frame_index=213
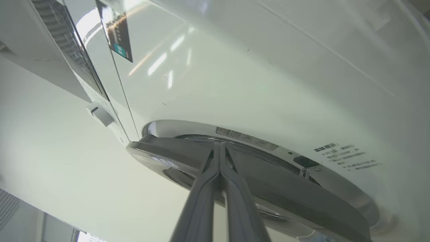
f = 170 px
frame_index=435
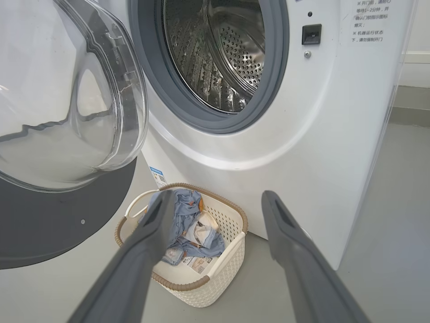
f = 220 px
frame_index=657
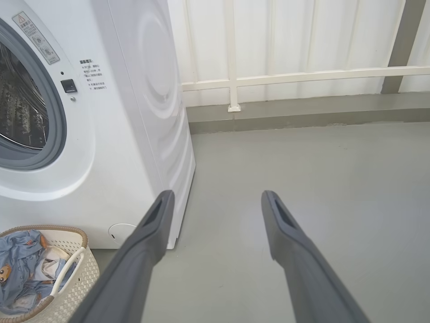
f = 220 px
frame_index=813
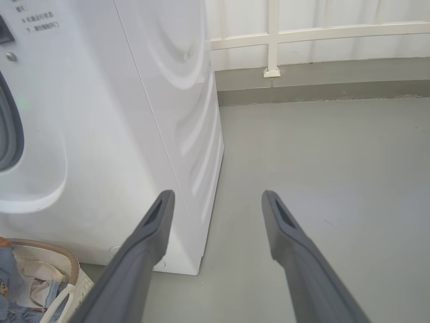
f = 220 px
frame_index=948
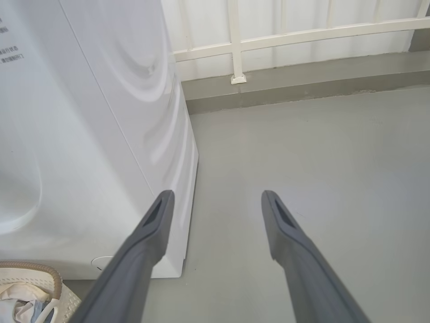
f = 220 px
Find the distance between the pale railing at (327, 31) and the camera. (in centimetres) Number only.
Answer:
85.4
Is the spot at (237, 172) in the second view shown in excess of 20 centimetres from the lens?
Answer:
yes
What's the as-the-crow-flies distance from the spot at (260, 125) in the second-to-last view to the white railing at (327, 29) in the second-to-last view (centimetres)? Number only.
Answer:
44.4
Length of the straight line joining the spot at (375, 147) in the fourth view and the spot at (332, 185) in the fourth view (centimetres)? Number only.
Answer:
21.0
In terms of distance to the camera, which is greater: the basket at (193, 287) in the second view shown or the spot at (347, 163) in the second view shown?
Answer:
basket at (193, 287) in the second view shown
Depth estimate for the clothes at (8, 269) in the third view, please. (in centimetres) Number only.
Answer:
46.1
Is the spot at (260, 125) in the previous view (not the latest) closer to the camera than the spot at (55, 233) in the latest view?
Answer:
no
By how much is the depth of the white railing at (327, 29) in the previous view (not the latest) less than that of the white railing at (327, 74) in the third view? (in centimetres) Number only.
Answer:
24.3
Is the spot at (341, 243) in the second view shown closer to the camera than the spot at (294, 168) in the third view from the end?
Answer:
yes
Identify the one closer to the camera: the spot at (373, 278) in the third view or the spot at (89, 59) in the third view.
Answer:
spot at (89, 59) in the third view
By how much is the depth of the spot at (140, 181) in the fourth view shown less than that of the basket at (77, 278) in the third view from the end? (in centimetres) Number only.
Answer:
20.6
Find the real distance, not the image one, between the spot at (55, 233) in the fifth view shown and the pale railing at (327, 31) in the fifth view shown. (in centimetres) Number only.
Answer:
106.9
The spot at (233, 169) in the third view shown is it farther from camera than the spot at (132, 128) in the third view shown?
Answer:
yes
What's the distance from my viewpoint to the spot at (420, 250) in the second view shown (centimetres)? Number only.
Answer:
46.5
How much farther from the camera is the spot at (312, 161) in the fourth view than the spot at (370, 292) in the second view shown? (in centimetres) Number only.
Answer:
20.7
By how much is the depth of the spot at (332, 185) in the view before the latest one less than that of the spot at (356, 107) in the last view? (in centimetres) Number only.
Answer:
25.2
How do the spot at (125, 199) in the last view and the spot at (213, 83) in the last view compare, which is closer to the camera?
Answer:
spot at (125, 199) in the last view
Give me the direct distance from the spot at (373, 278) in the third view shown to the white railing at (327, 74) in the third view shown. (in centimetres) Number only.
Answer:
90.8
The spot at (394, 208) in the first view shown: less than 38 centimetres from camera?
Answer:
yes
